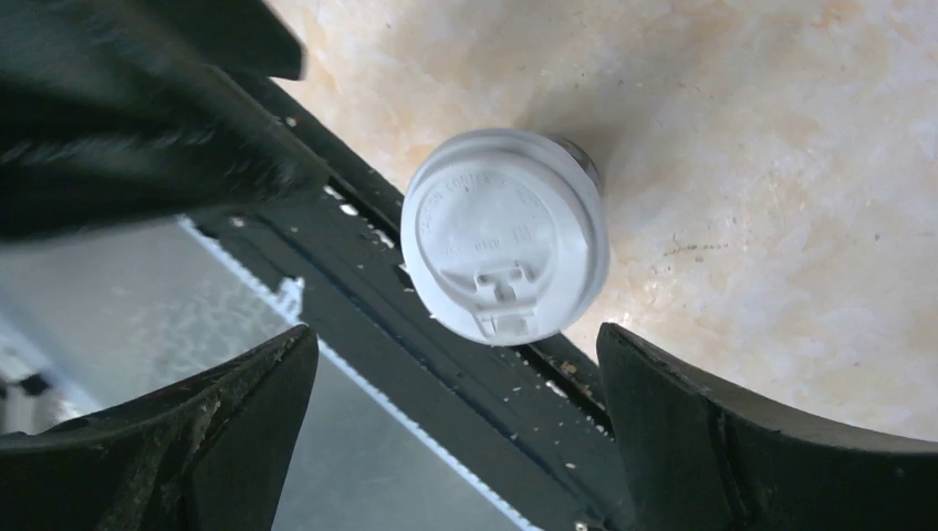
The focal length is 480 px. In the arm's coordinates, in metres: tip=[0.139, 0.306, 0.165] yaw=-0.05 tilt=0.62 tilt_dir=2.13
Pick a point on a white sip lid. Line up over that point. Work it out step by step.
White sip lid: pixel (502, 221)
Going straight down, the gripper lands at: (506, 278)
Offset right in the picture ≈ -0.001 m
Offset up in the picture ≈ 0.024 m
Picture right, in the arm's axes = (cos(yaw), sin(yaw)) = (cos(-0.05), sin(-0.05)) = (0.999, -0.050)
Picture up, in the arm's axes = (-sin(yaw), cos(yaw)) = (0.050, 0.999)
Move = offset right × picture right + offset up × picture up = -0.001 × (0.999, -0.050) + 0.024 × (0.050, 0.999) = (0.000, 0.024) m
Target = tip + move = (0.139, 0.306) + (0.000, 0.024) = (0.139, 0.330) m
Distance to move = √(0.000² + 0.024²) = 0.024 m
Already lined up (within 0.02 m)? 0.024 ≥ 0.02, so no
